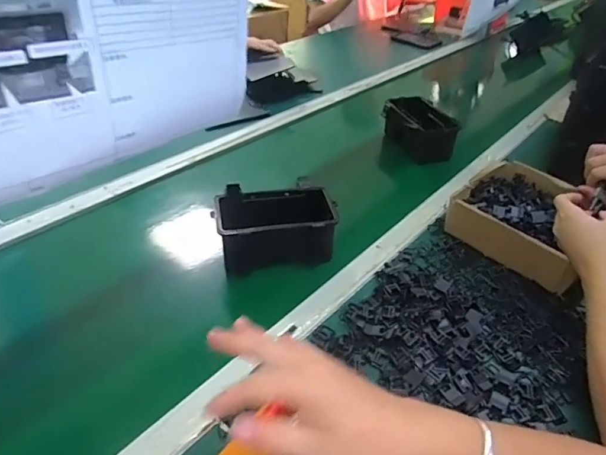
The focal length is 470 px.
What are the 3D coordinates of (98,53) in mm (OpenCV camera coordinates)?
(-122, -104, 293)

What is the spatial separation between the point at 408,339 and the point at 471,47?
144.6cm

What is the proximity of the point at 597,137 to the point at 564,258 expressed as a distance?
408mm

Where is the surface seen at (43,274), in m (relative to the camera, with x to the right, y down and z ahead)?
(-0.889, 0.162, 1.699)

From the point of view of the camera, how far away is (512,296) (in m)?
0.65

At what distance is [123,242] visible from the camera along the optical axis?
70.80 inches

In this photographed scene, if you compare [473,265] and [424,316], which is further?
[473,265]

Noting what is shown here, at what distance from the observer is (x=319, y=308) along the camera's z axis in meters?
0.63

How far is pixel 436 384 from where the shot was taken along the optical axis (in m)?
0.54

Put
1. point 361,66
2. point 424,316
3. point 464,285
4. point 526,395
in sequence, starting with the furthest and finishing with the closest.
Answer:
point 361,66 > point 464,285 > point 424,316 > point 526,395

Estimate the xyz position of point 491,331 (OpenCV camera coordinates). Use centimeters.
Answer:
(24.9, 13.7, 60.5)

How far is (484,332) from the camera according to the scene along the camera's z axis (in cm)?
60.1

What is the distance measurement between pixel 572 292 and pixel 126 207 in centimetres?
150.1

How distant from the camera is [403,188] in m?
0.98

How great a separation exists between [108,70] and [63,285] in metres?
1.63

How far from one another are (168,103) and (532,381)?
1.671 feet

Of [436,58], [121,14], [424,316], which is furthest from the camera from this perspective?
[436,58]

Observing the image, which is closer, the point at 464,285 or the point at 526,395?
the point at 526,395

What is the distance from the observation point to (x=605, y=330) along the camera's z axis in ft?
1.63

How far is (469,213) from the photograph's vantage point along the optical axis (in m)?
0.71

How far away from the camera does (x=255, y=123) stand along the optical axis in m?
1.08

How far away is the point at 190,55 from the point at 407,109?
73.3 cm
